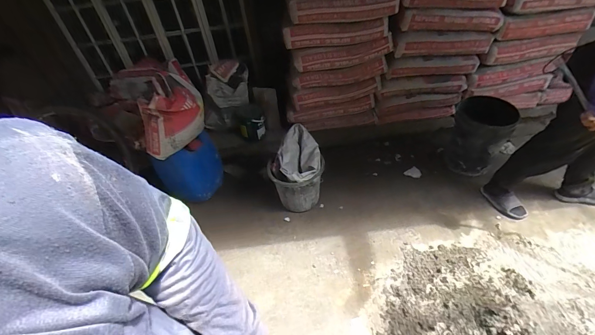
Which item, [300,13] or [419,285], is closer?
[419,285]

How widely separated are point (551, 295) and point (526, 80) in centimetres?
150.5

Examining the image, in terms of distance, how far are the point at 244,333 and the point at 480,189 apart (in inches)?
68.15

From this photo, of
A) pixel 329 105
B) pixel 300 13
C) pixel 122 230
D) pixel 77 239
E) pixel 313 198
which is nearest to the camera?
pixel 77 239

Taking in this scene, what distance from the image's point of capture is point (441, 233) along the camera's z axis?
1.571 meters

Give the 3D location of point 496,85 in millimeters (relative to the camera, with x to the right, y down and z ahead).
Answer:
(1278, -528, 1945)

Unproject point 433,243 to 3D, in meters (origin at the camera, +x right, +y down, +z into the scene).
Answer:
(0.688, 0.385, 1.533)

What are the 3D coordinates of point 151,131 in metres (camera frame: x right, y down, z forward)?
(-0.671, -0.167, 1.389)

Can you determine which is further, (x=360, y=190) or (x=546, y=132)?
(x=360, y=190)

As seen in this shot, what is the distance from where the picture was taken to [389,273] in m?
1.429

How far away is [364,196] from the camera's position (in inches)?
70.24

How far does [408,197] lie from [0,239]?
71.28 inches

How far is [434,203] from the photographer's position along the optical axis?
1722 mm

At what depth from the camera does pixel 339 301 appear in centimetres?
136.3

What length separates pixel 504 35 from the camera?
1763mm

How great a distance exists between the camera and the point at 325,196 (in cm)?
179.3

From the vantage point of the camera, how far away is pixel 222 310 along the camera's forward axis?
40.8cm

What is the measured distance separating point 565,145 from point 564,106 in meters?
0.172

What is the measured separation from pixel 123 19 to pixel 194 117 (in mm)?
861

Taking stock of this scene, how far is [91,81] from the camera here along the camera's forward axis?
76.15 inches

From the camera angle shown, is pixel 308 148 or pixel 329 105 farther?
pixel 329 105

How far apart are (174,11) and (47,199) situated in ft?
6.333

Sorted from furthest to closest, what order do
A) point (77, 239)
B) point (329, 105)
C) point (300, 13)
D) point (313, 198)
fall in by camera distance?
point (329, 105), point (313, 198), point (300, 13), point (77, 239)
